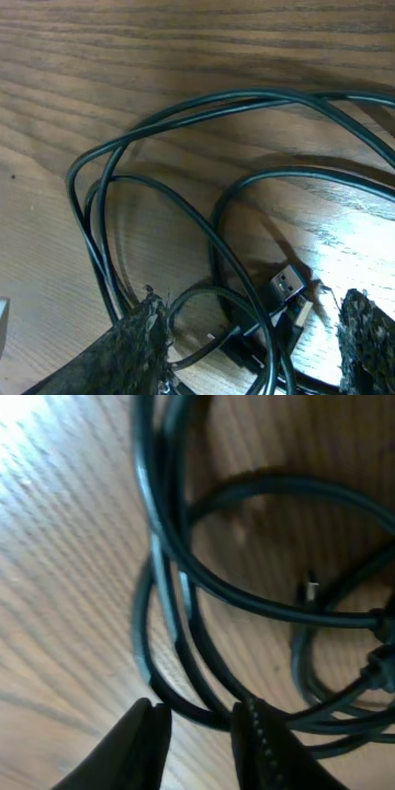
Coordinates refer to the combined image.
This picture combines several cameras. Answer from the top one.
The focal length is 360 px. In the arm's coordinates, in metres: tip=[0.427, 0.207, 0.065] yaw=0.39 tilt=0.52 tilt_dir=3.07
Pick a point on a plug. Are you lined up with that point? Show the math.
Plug: at (282, 288)
Spot straight below the gripper: (323, 245)
Error right in the image ≈ -0.018 m
Error up in the image ≈ -0.022 m
Image right, in the arm's axes = (cos(yaw), sin(yaw)) = (cos(0.39), sin(0.39)) = (0.925, 0.380)
Image up, in the arm's axes = (-sin(yaw), cos(yaw)) = (-0.380, 0.925)
Move = error right × image right + error up × image up = -0.018 × (0.925, 0.380) + (-0.022) × (-0.380, 0.925) = (-0.008, -0.027) m
New position = tip + move = (0.427, 0.207) + (-0.008, -0.027) = (0.419, 0.180) m
Distance to move = √((-0.008)² + (-0.027)²) = 0.028 m
Lined up (within 0.02 m)? 0.028 ≥ 0.02, so no
